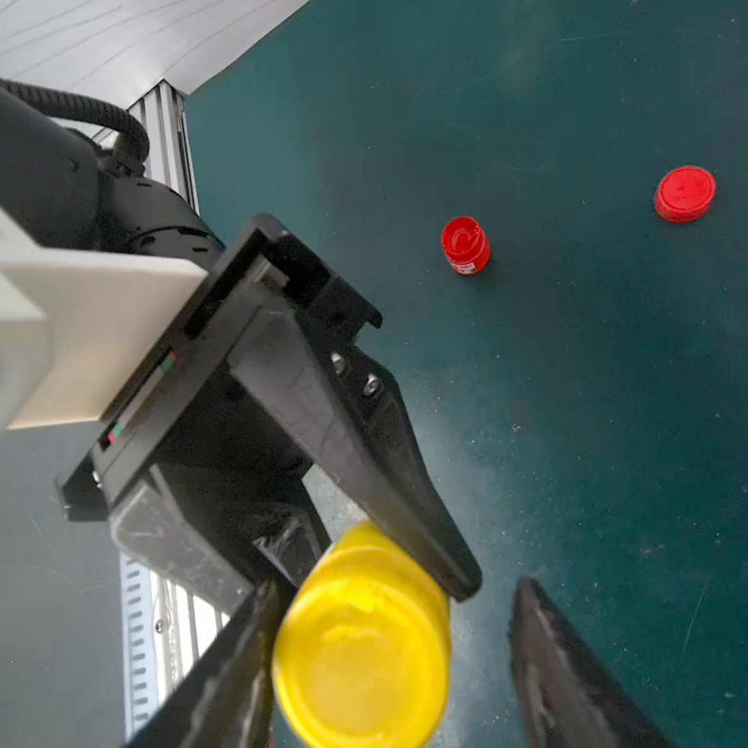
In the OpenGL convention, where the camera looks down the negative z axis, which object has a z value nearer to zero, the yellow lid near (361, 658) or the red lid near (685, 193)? The yellow lid.
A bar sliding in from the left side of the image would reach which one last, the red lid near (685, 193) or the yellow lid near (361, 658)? The red lid.
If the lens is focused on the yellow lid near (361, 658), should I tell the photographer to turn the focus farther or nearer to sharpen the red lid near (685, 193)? Farther.
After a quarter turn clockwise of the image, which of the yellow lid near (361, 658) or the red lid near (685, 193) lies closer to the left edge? The yellow lid.
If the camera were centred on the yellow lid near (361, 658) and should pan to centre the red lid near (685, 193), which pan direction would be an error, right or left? Left.
